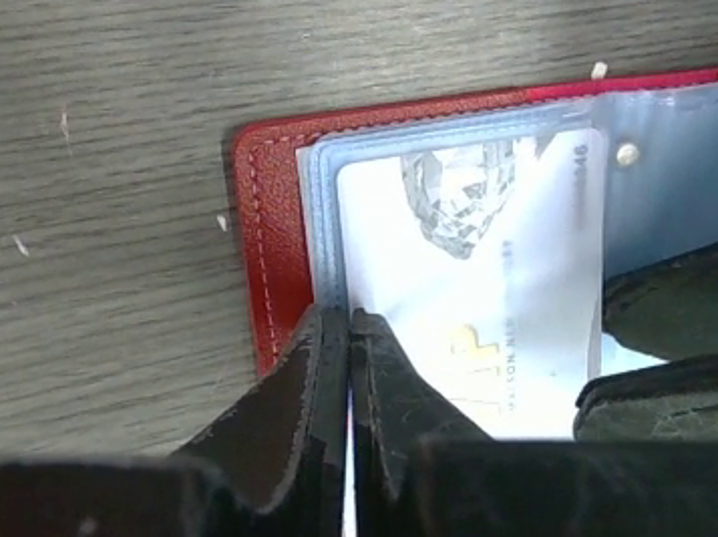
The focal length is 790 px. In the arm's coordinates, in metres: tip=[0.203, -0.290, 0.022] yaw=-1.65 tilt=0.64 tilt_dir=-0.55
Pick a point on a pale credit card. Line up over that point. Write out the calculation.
Pale credit card: at (471, 240)
Where the gripper would land: (333, 315)
Offset right in the picture ~ 0.028 m
Offset up in the picture ~ 0.013 m
Picture right, in the arm's axes = (cos(yaw), sin(yaw)) = (cos(-1.65), sin(-1.65)) = (-0.079, -0.997)
Picture up, in the arm's axes = (-sin(yaw), cos(yaw)) = (0.997, -0.079)
Move = offset right * picture right + offset up * picture up = 0.028 * (-0.079, -0.997) + 0.013 * (0.997, -0.079) = (0.011, -0.029) m
New position = tip + move = (0.203, -0.290) + (0.011, -0.029) = (0.214, -0.319) m
Distance to move = sqrt(0.011**2 + (-0.029)**2) = 0.031 m
Already lined up (within 0.02 m)? 0.031 >= 0.02, so no
